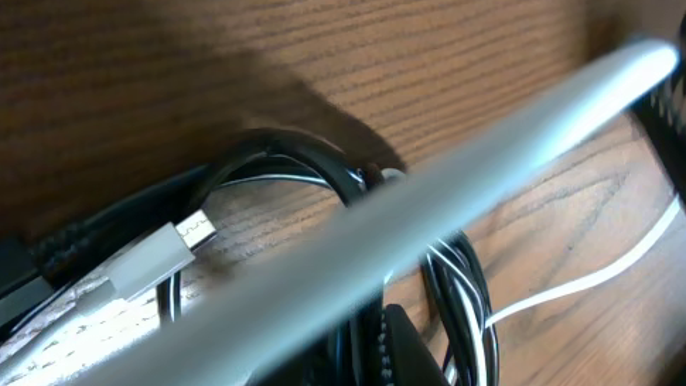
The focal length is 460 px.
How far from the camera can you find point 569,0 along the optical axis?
179 millimetres

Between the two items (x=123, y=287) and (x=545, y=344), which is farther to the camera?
(x=545, y=344)

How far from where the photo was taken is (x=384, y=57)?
0.134m

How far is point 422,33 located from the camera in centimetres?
14.0

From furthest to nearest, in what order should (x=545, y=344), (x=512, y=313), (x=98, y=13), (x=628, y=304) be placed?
(x=628, y=304)
(x=545, y=344)
(x=512, y=313)
(x=98, y=13)

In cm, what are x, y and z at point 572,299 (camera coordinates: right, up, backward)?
(11.8, -5.4, -23.6)

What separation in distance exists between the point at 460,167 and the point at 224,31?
3.46 inches

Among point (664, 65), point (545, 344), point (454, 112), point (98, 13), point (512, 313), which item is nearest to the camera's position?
point (98, 13)

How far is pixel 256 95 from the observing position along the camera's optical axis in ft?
0.375

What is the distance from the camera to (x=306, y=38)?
11.8 centimetres

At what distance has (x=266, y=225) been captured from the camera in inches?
4.91

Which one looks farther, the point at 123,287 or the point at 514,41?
the point at 514,41

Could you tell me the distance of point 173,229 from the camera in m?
0.100

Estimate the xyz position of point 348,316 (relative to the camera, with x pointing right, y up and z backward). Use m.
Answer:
(0.001, -0.022, -0.082)

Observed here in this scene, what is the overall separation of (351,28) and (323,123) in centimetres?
2.7

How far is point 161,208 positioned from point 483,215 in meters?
0.120

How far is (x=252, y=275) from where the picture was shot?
0.119m

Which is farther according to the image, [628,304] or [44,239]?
[628,304]

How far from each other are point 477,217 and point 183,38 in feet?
0.405

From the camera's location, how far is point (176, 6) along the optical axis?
99mm

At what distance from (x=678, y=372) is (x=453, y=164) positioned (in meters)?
0.345

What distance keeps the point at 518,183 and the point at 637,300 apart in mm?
167

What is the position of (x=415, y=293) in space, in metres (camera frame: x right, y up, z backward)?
(0.026, -0.035, -0.165)
